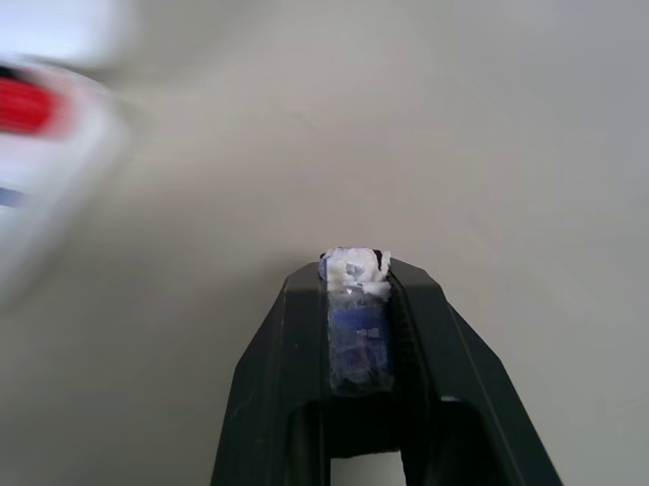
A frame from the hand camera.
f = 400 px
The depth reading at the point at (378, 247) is 12 cm.
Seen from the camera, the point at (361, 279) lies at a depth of 8 cm.
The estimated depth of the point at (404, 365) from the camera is 6 cm.
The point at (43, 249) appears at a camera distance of 12 cm.
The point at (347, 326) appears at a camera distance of 7 cm.
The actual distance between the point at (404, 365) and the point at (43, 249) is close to 11 cm.
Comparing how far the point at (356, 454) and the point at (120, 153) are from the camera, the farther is the point at (120, 153).
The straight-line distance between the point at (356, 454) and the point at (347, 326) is 2 cm.
